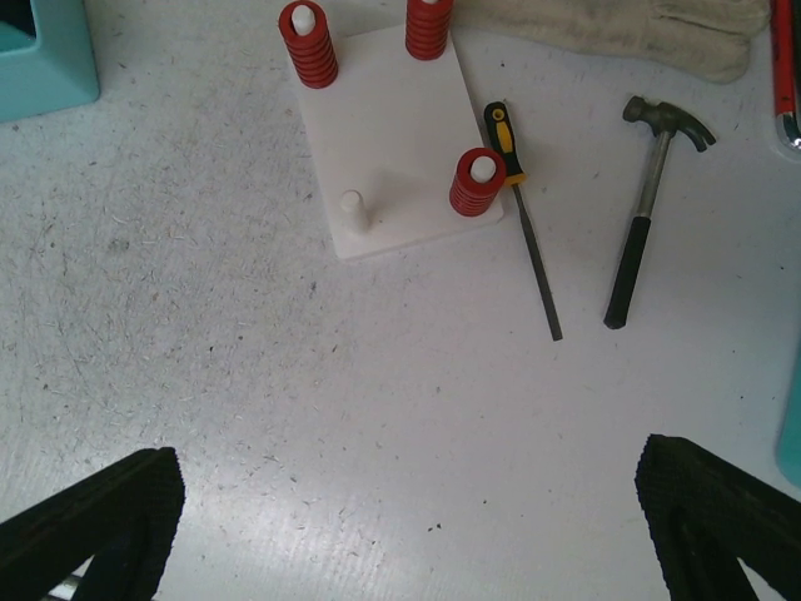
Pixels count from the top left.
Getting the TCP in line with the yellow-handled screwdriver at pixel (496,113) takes 6.5 cm to the right and 3.4 cm up.
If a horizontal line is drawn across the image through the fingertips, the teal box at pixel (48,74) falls above it.
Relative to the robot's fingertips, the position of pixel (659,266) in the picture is higher.
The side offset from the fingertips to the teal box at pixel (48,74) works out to 24.1 cm to the left.
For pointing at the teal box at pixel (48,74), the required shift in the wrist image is up.
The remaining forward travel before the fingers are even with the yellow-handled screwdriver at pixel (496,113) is 30.0 cm.
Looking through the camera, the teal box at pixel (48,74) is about 32.4 cm away.
